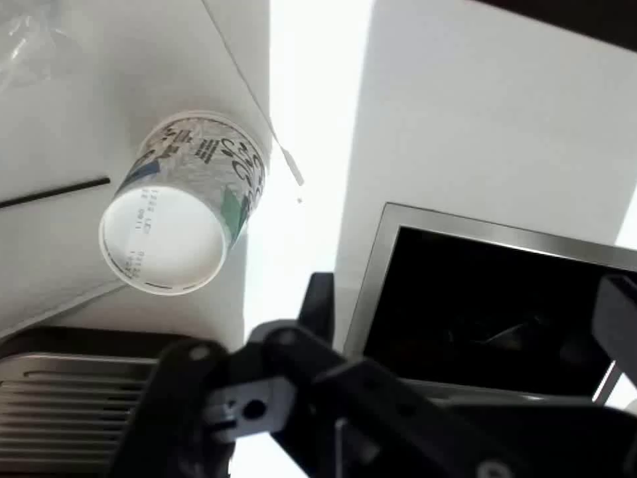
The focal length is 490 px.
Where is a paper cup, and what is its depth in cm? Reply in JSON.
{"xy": [190, 191], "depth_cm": 23.9}
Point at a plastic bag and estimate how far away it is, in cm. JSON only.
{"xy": [13, 50], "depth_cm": 30.9}
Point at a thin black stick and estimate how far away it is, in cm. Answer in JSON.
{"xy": [101, 181], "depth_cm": 34.9}
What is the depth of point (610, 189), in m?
0.41
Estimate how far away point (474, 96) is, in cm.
36.0
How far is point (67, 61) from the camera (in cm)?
31.5
